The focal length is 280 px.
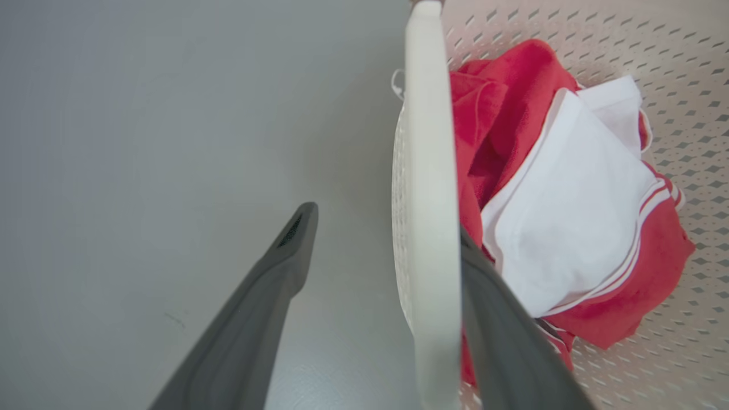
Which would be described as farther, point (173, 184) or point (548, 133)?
point (173, 184)

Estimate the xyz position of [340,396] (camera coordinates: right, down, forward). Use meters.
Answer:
(-0.017, 0.147, 0.199)

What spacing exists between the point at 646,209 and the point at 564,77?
0.344ft

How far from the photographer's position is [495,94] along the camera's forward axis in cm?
12.3

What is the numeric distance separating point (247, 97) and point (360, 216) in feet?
0.40

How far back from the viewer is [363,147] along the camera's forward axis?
0.21 meters

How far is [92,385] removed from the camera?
17.8 centimetres

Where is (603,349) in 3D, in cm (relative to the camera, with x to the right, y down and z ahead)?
(15.4, 9.8, 16.8)

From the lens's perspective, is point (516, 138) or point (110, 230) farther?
point (110, 230)

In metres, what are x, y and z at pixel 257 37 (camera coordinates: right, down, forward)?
(-0.082, -0.123, 0.212)

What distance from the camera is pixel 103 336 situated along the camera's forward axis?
0.18 metres

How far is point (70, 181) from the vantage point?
0.614 ft

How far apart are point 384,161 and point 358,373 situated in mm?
160

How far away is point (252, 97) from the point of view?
20.8 centimetres

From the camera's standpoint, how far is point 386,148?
21.7cm

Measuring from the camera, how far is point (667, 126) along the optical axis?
0.642 feet

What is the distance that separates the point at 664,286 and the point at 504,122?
0.15 meters

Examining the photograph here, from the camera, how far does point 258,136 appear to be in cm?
20.6

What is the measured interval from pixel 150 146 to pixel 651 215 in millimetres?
337

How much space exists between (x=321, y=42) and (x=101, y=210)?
0.20 m

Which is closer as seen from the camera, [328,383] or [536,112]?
[536,112]
